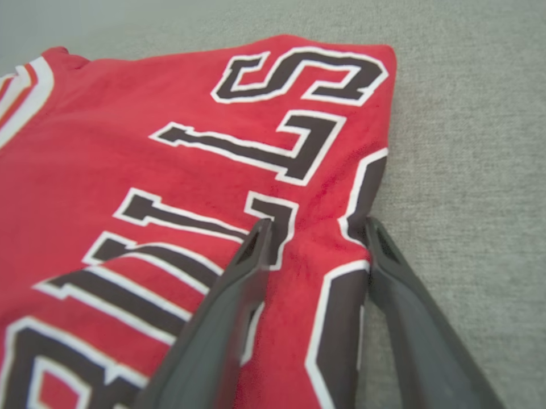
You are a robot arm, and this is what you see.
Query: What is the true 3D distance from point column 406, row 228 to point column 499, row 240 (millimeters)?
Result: About 28 millimeters, straight-line.
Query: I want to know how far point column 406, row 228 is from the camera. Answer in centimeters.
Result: I'd say 9.0 centimeters.
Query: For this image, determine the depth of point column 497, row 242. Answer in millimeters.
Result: The camera is 79 millimeters from point column 497, row 242.
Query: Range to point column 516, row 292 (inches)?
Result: I'd estimate 2.8 inches.
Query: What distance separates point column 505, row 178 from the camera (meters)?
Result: About 0.088 meters from the camera.
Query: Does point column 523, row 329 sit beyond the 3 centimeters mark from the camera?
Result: Yes
